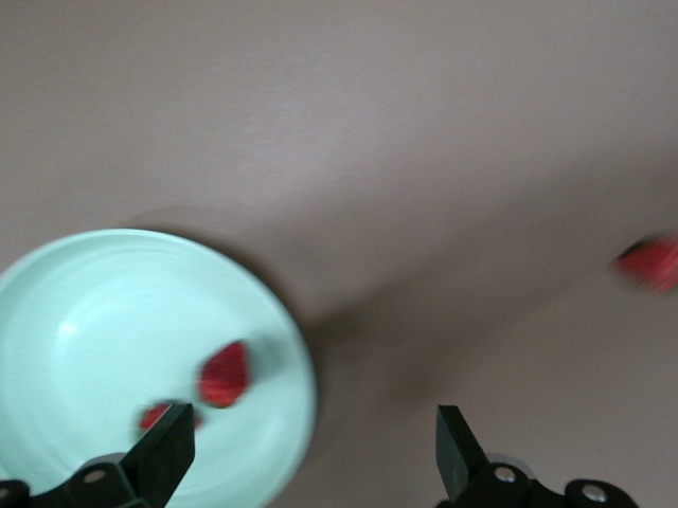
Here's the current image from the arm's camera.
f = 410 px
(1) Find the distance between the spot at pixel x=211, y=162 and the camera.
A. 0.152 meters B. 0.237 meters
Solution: B
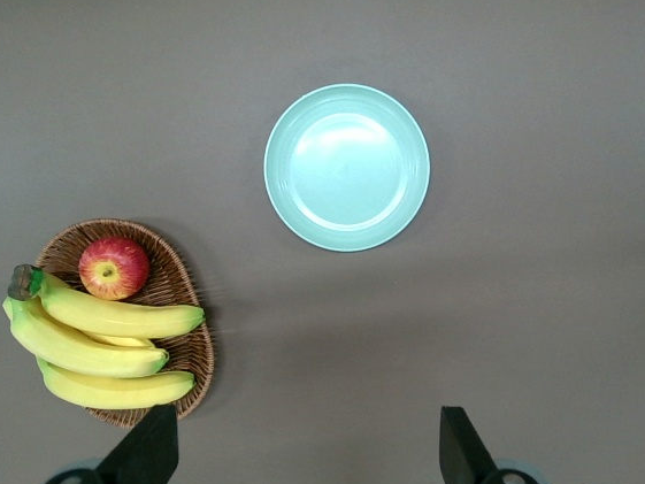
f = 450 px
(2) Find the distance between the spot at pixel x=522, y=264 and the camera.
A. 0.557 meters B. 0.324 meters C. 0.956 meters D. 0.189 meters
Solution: A
